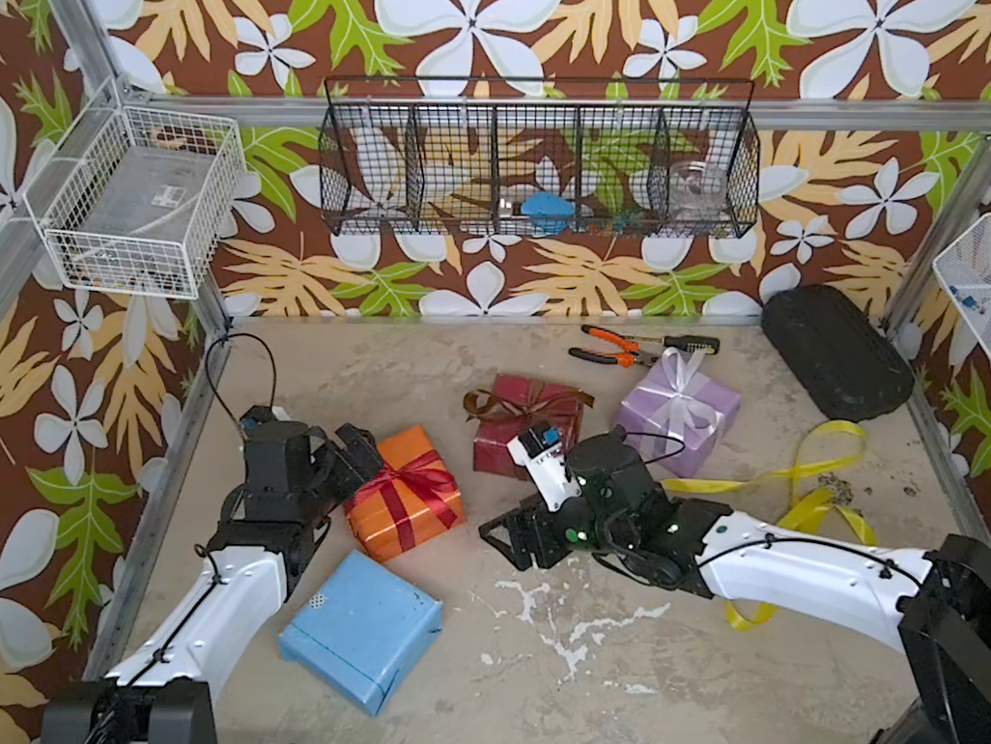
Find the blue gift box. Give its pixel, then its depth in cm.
(361, 631), 82.3 cm
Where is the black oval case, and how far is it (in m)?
(825, 341), 1.132 m
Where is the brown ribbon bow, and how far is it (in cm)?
(479, 402), 102.1 cm
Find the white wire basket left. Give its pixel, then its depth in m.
(136, 197), 0.870 m
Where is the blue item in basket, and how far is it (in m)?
(546, 210), 0.961 m
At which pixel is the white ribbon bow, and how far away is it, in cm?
(681, 376), 103.2 cm
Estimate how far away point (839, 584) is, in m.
0.52
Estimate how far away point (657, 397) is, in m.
1.02
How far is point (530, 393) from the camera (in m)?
1.03
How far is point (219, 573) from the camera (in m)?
0.58
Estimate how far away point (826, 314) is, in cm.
116.7
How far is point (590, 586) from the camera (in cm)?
93.3
